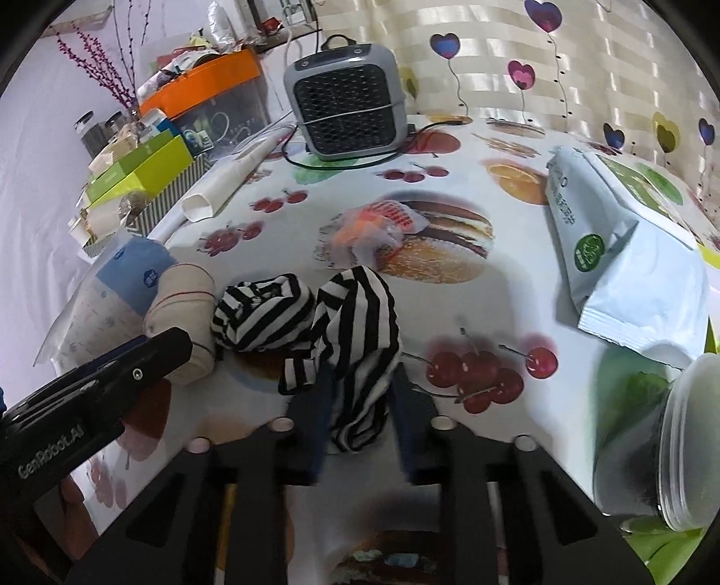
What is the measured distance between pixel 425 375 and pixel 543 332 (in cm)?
6.9

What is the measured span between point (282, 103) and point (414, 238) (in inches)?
22.53

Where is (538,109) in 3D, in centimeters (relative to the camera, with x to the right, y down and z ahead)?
(29.2, -31.1, 29.3)

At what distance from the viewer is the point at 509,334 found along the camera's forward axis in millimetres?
128

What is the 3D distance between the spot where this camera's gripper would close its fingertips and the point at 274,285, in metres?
0.069

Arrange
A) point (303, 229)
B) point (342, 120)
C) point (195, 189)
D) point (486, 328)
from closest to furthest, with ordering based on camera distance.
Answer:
point (486, 328), point (303, 229), point (342, 120), point (195, 189)

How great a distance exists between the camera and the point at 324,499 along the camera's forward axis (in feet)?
0.329

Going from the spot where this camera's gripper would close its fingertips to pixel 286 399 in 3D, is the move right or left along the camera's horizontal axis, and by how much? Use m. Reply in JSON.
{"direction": "left", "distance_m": 0.038}

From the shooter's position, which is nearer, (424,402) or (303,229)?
(424,402)

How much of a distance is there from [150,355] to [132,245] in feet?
0.389

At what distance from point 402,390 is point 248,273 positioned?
158 millimetres

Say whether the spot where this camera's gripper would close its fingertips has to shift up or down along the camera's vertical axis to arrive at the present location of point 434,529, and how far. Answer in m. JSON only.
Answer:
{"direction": "down", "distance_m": 0.058}

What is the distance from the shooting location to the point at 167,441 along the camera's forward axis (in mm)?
129

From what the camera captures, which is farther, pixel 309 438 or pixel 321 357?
pixel 321 357

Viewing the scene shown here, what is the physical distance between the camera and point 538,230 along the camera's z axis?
16.7 centimetres

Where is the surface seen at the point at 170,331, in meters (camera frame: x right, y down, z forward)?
(-0.092, 0.015, 0.114)

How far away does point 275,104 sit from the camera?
20.19 inches

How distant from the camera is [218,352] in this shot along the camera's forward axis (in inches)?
6.42

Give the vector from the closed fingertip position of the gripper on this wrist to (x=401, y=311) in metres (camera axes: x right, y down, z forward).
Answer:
(0.023, -0.031, 0.023)

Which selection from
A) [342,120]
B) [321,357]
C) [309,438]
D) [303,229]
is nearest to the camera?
[309,438]

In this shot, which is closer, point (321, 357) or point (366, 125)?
point (321, 357)

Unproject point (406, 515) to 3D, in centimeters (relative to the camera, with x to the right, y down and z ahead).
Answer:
(2.0, 9.0, 9.0)

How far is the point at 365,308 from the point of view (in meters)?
0.105

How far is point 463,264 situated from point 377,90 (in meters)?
0.194

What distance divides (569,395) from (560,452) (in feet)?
0.095

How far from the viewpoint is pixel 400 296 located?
15.9cm

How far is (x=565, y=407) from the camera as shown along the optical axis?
98mm
